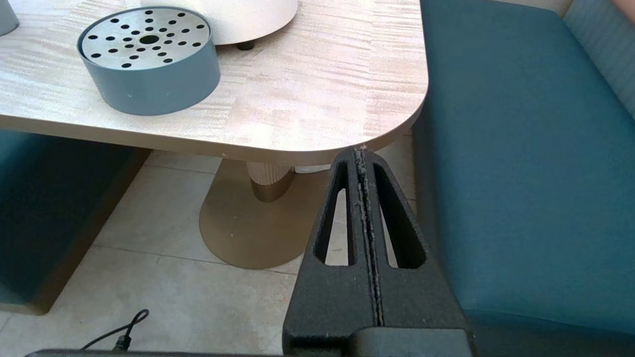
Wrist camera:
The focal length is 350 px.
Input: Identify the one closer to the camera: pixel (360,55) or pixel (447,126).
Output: Pixel (360,55).
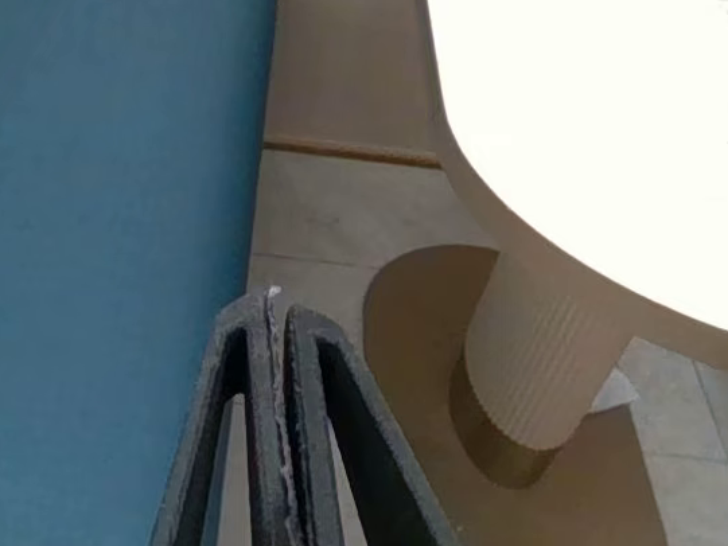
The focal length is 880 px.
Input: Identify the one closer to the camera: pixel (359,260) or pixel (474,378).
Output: Pixel (474,378).
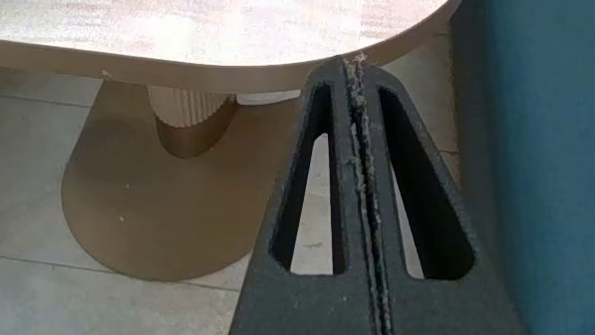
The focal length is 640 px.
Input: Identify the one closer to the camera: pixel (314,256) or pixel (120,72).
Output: Pixel (120,72).
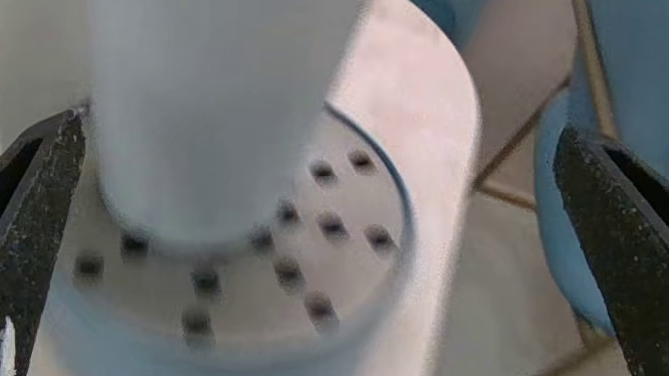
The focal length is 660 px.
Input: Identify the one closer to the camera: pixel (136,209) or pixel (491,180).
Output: Pixel (136,209).
